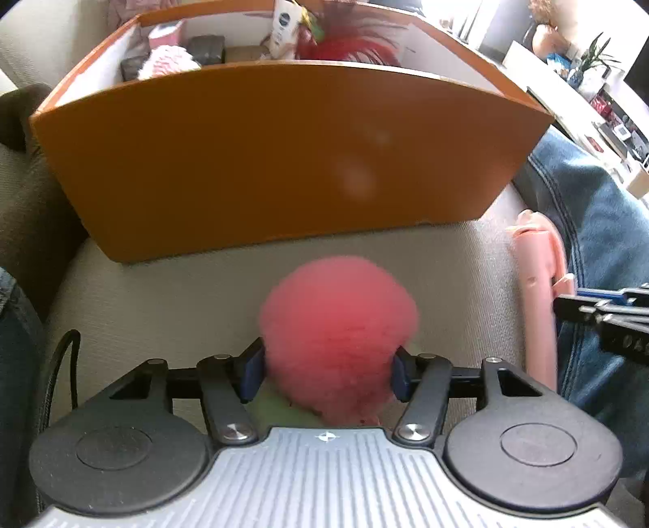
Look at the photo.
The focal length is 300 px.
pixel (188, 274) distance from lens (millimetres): 180
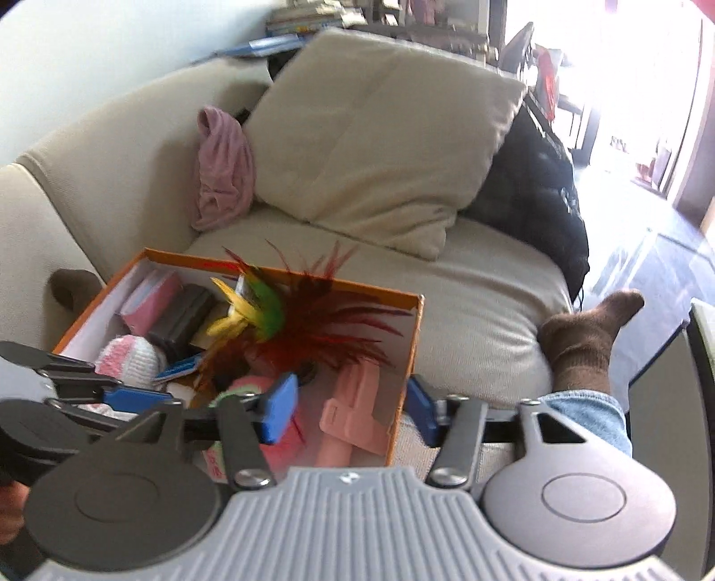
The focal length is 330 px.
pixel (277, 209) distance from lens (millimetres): 520
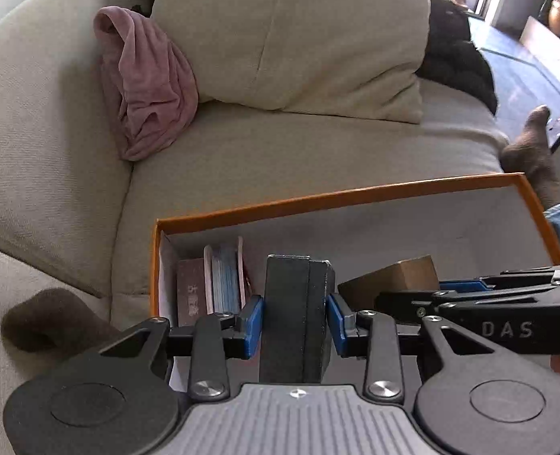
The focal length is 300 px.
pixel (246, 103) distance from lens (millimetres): 356
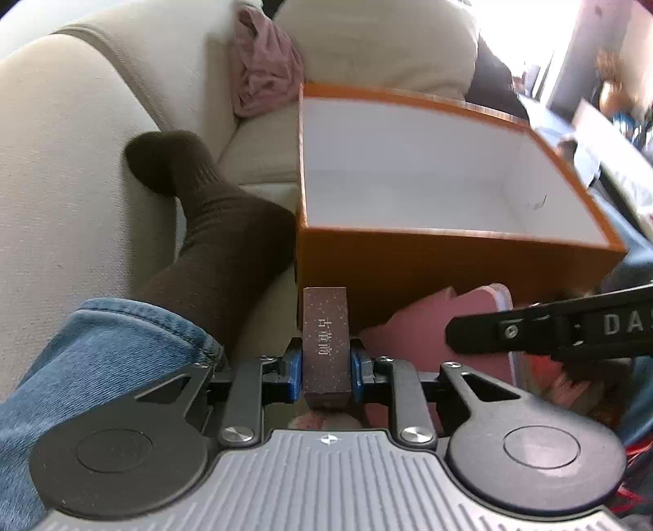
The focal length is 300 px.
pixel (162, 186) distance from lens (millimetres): 260
